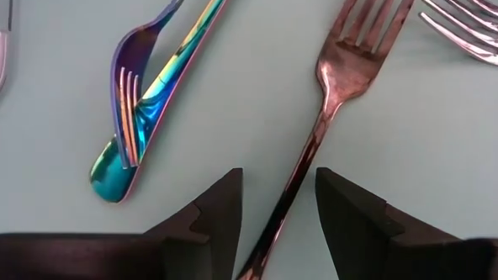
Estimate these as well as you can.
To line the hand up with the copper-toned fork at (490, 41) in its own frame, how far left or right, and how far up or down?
83 mm to the right, 52 mm up
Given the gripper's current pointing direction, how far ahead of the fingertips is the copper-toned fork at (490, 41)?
15 mm
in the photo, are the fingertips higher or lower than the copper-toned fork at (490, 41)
lower
